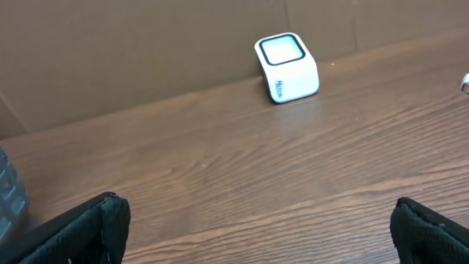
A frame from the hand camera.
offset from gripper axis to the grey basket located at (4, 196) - left 0.273 m, then down 0.142 m
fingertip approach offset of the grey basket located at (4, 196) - 0.156 m
